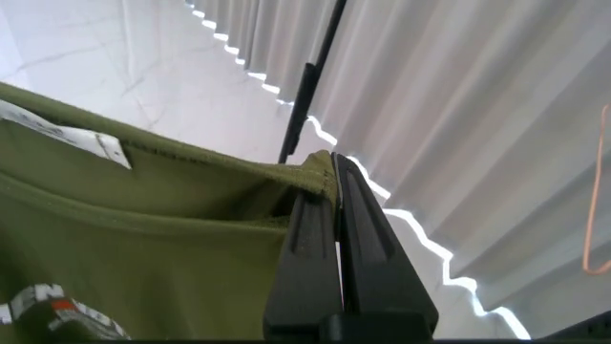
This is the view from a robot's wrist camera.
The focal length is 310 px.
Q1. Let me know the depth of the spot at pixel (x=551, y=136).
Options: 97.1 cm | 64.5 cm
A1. 97.1 cm

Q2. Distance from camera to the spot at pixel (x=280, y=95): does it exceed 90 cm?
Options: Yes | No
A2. Yes

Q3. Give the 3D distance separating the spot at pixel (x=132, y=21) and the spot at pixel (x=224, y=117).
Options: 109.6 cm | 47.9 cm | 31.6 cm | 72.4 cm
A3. 109.6 cm

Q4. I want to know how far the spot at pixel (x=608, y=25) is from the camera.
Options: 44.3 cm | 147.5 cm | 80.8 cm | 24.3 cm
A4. 80.8 cm

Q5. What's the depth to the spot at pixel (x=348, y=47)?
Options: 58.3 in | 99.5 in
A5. 58.3 in

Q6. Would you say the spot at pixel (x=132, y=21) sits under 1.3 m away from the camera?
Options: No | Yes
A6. No

